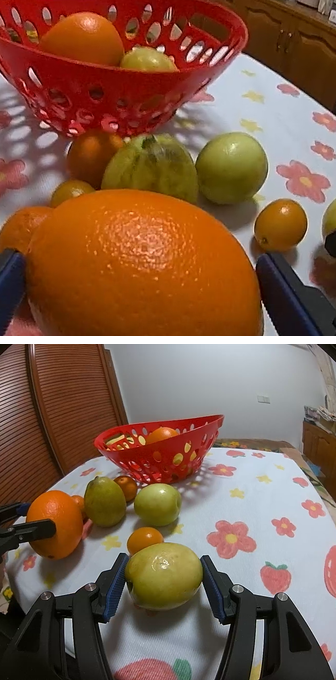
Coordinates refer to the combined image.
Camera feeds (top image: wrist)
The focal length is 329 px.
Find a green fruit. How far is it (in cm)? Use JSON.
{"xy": [147, 60], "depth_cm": 28.6}
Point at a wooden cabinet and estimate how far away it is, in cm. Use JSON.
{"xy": [307, 44], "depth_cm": 132.2}
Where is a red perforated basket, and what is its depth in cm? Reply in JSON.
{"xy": [93, 97], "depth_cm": 20.4}
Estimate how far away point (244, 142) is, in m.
0.215
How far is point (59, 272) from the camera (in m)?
0.087
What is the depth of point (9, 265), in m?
0.094
